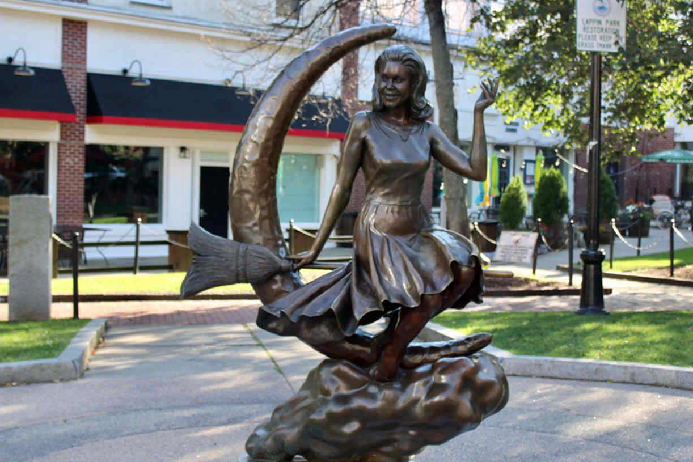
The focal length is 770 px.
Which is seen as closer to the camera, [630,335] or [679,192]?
[630,335]

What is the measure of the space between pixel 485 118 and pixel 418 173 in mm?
24615

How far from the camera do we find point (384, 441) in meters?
4.07

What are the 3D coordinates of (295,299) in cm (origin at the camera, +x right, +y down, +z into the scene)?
(-26, 35, 399)

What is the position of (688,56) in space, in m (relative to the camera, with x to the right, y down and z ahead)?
(4.59, -2.35, 10.27)

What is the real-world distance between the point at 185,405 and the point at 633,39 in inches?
347

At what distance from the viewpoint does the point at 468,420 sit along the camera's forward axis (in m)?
3.94

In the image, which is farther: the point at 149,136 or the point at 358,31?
the point at 149,136

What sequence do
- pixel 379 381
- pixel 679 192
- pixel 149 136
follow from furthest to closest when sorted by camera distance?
pixel 679 192 > pixel 149 136 > pixel 379 381

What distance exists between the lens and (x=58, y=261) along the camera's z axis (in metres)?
16.1

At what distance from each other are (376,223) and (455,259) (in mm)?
532

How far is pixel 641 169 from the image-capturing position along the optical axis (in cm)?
3570

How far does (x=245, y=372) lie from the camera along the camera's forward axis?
7.32 meters

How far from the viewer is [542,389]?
6533mm

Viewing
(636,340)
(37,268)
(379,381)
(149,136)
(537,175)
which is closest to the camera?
(379,381)

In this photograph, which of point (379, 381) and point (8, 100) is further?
point (8, 100)

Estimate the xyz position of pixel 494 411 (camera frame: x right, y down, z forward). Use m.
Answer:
(0.77, 0.95, 4.02)

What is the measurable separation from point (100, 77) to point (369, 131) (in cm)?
1495

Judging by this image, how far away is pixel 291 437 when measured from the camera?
13.6ft

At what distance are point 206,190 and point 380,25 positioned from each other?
1622 cm

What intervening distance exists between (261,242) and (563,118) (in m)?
13.0

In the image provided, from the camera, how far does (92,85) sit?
17477 mm

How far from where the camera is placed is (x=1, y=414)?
581 cm
